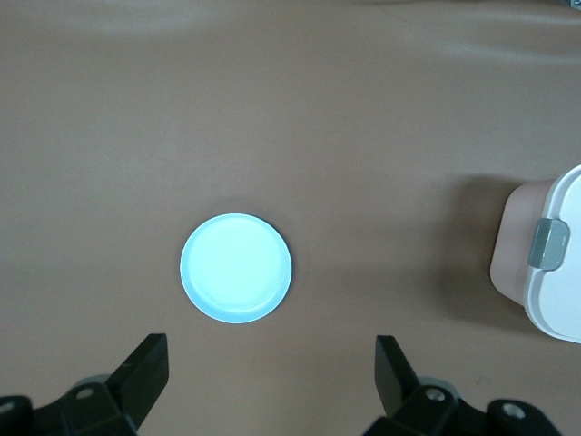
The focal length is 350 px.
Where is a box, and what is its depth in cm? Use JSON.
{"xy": [545, 264], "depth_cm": 44.6}
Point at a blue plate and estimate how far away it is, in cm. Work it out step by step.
Pixel: (237, 270)
Endpoints: (180, 268), (291, 268)
Size in the image = 291 − 180 = 111 px
True size ≈ 18.8 cm
Depth = focal length × true size ÷ size in the image = 350 × 18.8 ÷ 111 = 59.3 cm
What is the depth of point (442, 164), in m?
0.59
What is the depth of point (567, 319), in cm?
45.4
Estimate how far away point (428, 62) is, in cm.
57.8
